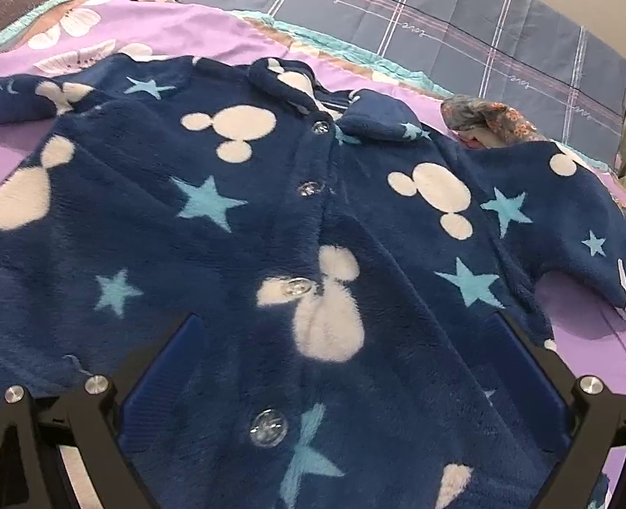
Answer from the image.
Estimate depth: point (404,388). 16.2 cm, roughly.
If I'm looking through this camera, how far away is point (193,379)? Close to 13.8 cm.
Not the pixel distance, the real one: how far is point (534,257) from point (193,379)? Close to 25.3 cm.
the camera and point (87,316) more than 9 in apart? nope
